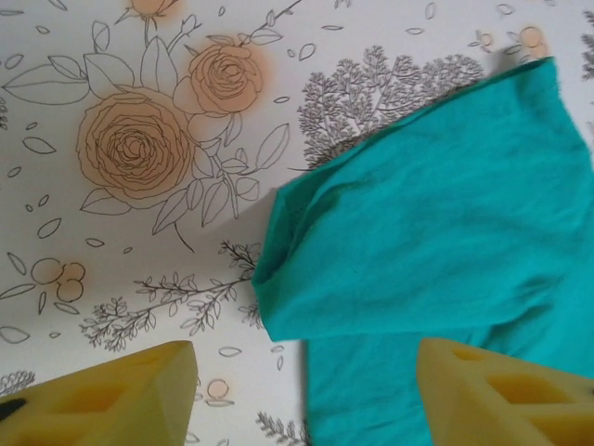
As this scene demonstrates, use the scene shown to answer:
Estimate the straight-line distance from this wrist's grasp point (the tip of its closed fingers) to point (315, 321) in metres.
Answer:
0.04

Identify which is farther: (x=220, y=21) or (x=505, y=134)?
(x=505, y=134)

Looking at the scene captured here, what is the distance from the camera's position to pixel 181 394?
0.08 meters

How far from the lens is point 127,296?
0.415 feet

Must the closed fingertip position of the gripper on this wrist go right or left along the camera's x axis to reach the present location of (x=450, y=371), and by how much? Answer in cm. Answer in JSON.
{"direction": "right", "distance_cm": 2.9}

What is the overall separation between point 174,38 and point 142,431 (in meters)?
0.12

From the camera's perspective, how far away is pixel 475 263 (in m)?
0.15

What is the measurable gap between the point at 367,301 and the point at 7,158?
13.4 centimetres

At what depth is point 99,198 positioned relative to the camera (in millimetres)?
125

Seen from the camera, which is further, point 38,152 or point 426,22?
point 426,22

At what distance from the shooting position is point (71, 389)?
0.07 m

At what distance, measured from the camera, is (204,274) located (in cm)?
13.3

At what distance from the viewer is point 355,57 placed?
14.6 cm

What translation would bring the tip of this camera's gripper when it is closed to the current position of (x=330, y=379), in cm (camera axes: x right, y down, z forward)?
(1.0, 2.6, 4.7)

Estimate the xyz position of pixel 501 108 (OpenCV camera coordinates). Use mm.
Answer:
(88, -50, 156)

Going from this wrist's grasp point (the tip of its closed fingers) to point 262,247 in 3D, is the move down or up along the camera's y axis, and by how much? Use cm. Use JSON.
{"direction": "up", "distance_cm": 2.5}

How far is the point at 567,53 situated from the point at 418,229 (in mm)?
117

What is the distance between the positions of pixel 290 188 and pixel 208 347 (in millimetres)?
67

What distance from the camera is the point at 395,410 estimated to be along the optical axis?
145mm

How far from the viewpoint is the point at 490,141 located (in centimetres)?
15.5

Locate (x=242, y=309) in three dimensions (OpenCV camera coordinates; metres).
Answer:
(-0.022, 0.032, 0.136)

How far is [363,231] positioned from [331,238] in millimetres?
14

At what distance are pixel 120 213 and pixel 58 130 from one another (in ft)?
0.11

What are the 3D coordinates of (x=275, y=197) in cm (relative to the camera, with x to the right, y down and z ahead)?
(-1.0, -1.0, 13.9)

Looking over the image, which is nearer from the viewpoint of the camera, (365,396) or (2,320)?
(2,320)
